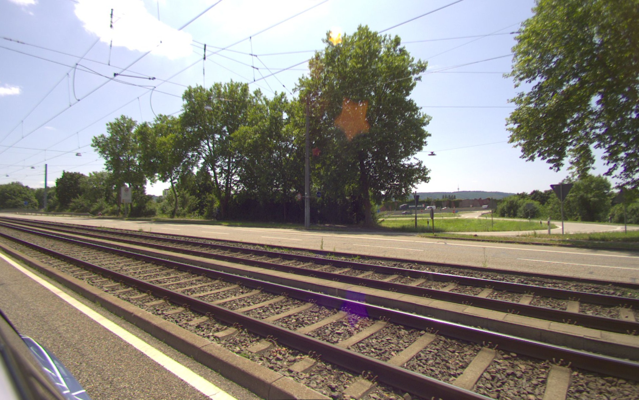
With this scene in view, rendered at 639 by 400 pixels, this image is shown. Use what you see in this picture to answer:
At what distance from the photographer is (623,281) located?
700cm

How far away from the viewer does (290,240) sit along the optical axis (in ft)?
55.9

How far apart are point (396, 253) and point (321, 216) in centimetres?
2616

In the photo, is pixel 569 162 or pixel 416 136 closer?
pixel 569 162

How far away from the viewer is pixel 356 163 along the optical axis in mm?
32332

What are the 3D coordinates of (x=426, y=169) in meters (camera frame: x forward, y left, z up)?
(30.43, -10.23, 2.66)

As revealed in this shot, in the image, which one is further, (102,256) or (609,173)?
(609,173)

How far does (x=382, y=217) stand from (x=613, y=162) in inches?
870

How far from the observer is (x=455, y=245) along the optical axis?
15219 mm

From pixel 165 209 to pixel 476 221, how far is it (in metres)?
63.6

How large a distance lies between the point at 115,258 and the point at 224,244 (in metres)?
4.04

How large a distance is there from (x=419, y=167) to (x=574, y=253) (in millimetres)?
18953

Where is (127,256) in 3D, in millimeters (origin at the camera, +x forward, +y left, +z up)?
(10679, 6022, -1798)

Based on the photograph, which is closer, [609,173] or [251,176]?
[609,173]

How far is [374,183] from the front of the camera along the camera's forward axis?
31574 mm

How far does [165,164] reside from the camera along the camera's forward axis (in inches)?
1936

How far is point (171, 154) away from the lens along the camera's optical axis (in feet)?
135

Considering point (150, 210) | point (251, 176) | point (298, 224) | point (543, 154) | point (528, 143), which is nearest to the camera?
point (543, 154)

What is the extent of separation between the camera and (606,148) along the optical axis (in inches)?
685

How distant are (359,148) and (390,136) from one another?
2846 mm

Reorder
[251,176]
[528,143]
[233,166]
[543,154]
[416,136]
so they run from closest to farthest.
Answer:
[543,154], [528,143], [416,136], [251,176], [233,166]

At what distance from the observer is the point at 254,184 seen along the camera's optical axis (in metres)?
41.2

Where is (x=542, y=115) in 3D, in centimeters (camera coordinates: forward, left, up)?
(1794, -1231, 438)
